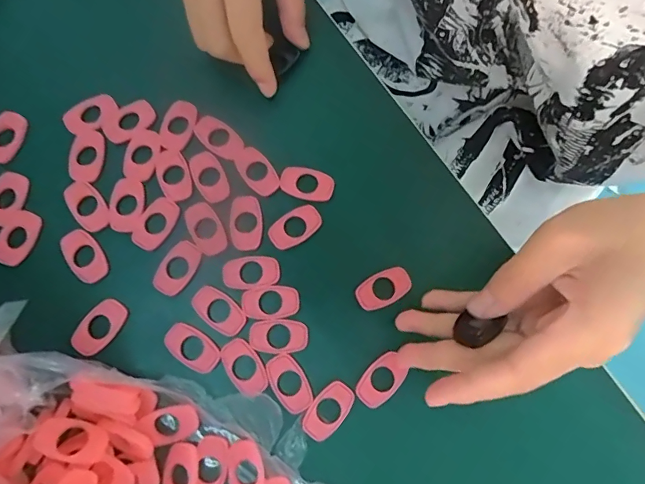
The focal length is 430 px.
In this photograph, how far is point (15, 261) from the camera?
251 mm

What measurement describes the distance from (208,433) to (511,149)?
33.8cm

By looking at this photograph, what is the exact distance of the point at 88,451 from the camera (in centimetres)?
21.4

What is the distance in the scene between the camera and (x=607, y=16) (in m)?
0.210

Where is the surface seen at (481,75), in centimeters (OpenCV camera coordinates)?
(12.0, -12.6, 32.7)

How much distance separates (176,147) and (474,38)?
0.227 m

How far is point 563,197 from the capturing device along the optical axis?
1.241ft

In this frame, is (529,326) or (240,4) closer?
(529,326)

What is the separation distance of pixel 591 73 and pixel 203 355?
0.865 ft

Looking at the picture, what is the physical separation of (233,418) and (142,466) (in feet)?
0.167

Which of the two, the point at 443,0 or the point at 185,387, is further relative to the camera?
the point at 443,0

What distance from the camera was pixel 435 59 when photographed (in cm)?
34.5

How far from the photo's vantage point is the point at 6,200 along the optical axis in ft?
0.850

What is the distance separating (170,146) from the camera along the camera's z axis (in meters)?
0.269

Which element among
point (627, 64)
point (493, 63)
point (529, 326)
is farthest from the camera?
point (493, 63)

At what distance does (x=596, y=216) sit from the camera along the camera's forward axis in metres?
0.190

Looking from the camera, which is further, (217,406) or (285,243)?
(285,243)

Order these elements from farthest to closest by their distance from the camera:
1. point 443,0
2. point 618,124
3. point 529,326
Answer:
point 443,0 → point 618,124 → point 529,326

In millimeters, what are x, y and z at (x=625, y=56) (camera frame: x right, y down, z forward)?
(157, -96, 223)

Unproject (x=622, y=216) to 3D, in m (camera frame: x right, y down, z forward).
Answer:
(0.129, -0.011, 0.186)

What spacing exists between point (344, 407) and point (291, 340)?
4.7cm

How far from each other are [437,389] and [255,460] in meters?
0.106

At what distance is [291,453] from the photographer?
23.2 centimetres
